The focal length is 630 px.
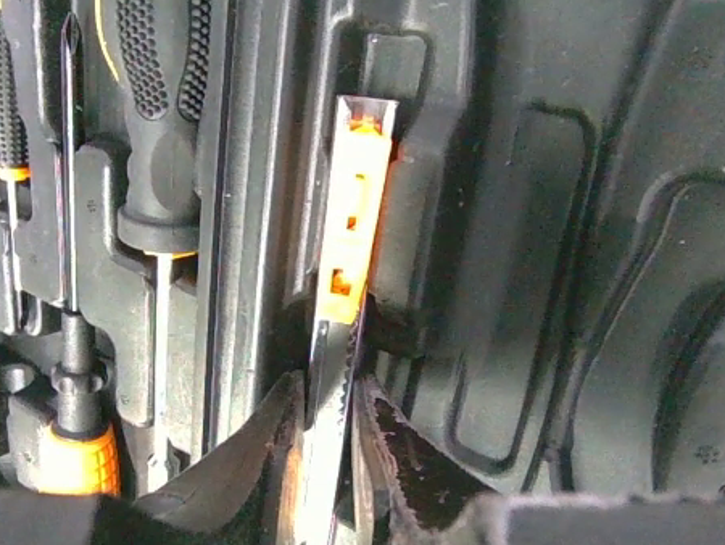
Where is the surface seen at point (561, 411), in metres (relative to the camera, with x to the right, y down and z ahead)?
(0.041, 0.029, 0.131)

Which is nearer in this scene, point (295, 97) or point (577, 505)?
point (577, 505)

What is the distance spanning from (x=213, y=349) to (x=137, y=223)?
0.04 m

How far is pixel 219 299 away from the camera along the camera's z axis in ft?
0.47

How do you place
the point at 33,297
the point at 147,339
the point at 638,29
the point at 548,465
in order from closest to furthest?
the point at 638,29 → the point at 548,465 → the point at 147,339 → the point at 33,297

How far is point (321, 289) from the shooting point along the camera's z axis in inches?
5.16

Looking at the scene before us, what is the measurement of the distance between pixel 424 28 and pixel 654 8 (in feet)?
0.12

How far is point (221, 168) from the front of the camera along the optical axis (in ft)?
0.44

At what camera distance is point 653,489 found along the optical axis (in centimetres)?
11.9

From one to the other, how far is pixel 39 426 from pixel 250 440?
0.15 m

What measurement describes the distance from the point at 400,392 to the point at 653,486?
0.06 meters

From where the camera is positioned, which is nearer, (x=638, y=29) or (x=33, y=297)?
(x=638, y=29)

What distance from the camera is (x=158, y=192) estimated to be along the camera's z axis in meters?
0.15

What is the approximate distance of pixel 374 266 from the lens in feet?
0.42

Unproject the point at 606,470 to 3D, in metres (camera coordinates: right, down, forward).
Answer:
(0.050, 0.041, 0.129)

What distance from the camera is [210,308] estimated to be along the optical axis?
14.4 cm

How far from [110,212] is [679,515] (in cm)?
15.8

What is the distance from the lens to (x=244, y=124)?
0.13m

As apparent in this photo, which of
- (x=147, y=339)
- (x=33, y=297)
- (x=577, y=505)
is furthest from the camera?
(x=33, y=297)

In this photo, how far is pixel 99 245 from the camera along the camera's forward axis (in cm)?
16.9

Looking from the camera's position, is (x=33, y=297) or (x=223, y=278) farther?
(x=33, y=297)

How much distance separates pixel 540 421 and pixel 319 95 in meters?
0.08

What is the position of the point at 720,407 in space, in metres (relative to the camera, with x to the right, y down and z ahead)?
(0.059, 0.022, 0.106)
